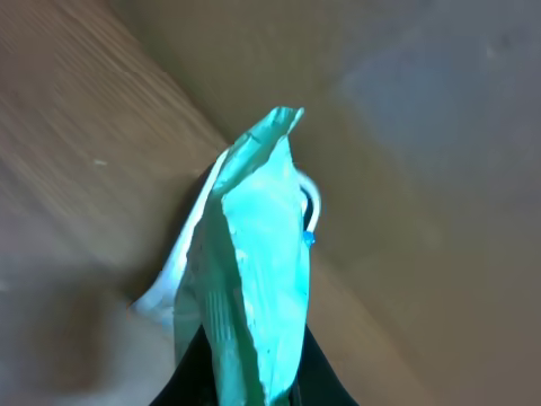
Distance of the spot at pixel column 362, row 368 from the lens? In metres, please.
0.350 metres
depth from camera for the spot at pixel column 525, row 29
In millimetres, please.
196 millimetres
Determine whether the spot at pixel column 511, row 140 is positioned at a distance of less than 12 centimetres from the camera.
No
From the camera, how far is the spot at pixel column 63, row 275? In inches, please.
9.4 inches
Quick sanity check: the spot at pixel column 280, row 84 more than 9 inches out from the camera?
Yes
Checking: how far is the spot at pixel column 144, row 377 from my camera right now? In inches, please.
9.6 inches
